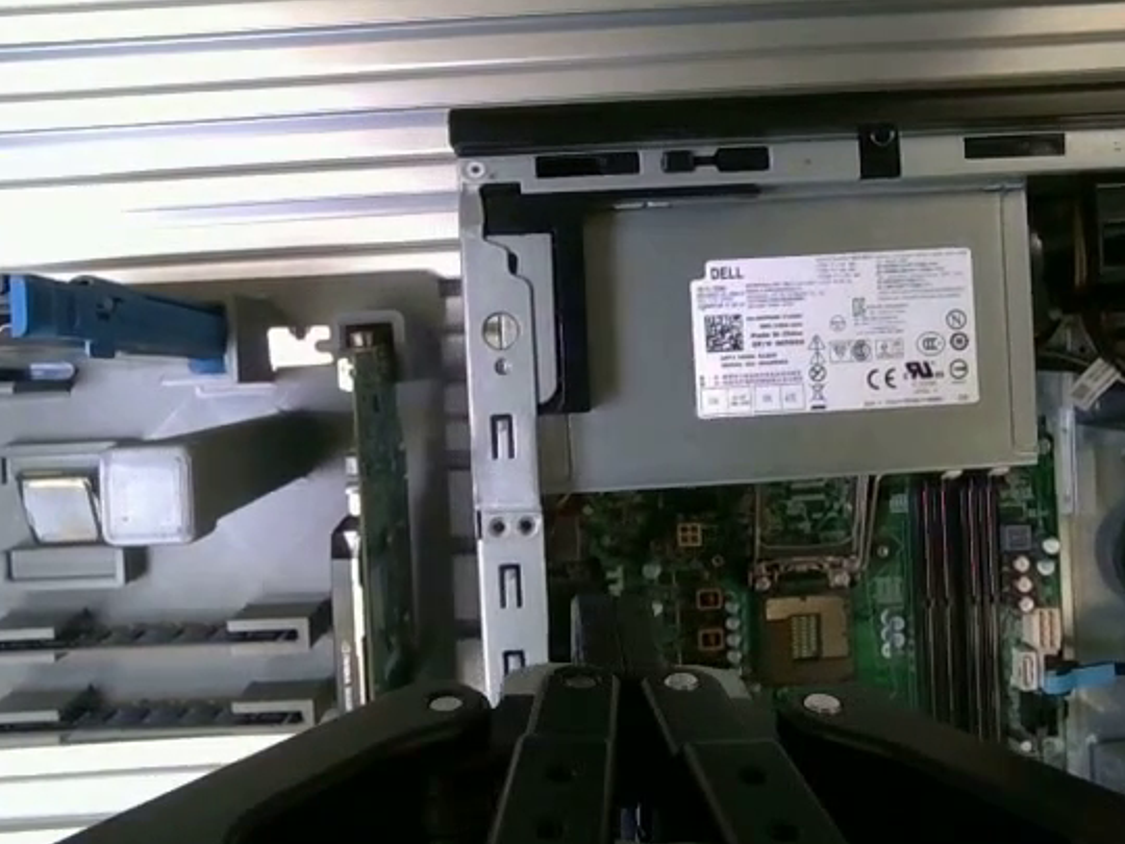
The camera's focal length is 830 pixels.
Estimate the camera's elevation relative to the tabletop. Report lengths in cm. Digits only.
37
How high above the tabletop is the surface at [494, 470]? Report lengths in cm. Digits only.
17
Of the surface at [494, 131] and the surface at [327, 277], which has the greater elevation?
surface at [494, 131]
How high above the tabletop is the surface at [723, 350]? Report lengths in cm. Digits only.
15
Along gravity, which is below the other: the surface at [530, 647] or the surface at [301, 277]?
surface at [301, 277]
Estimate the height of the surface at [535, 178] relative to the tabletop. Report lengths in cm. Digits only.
16
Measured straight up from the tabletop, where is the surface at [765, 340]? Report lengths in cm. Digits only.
15
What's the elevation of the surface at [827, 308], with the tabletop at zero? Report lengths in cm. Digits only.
15
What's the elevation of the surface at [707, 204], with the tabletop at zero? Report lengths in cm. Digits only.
15
